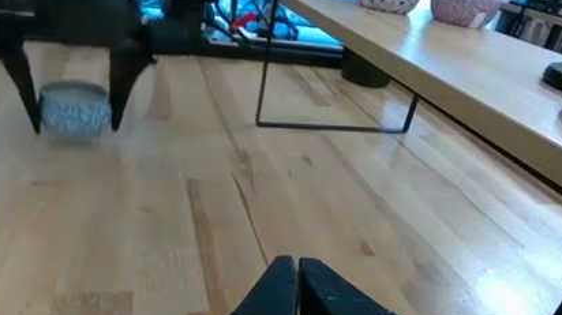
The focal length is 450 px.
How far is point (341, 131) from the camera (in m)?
0.54
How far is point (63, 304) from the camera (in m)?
0.24
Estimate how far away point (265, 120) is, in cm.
53.0
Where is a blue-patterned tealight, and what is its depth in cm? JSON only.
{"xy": [77, 111], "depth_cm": 37.6}
